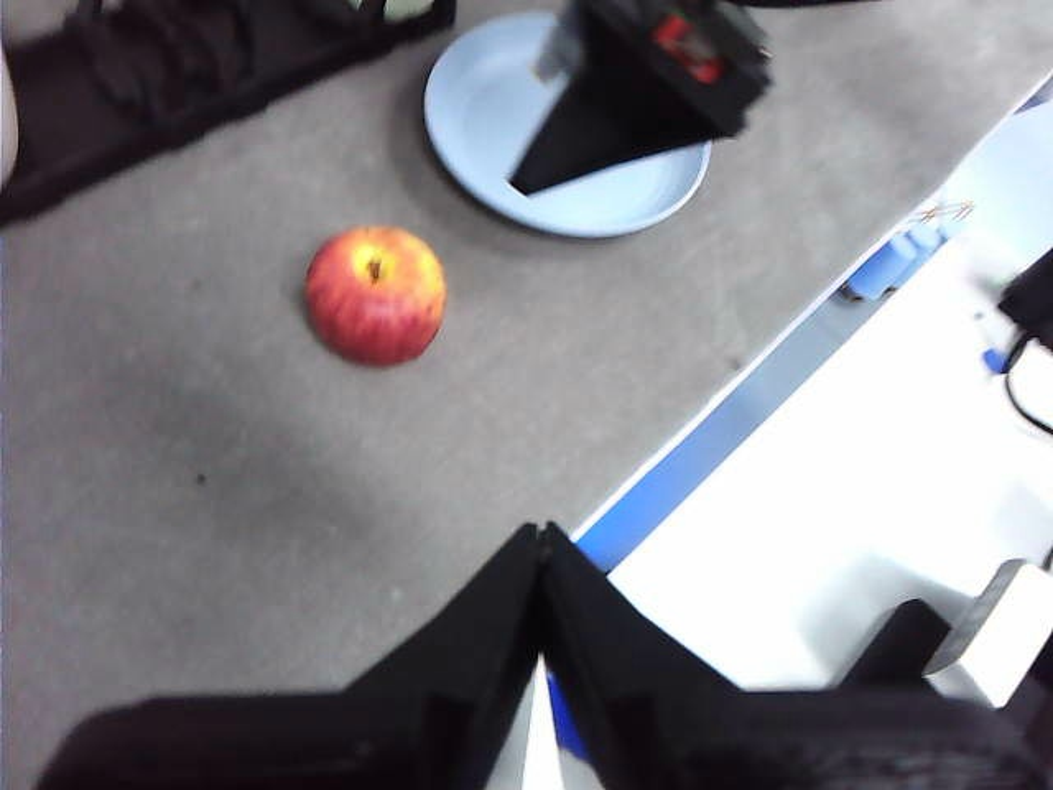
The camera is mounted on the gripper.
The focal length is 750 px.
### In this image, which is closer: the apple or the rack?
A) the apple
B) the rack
A

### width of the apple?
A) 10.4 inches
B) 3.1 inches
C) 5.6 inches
B

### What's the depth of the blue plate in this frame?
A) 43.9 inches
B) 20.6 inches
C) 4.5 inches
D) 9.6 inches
B

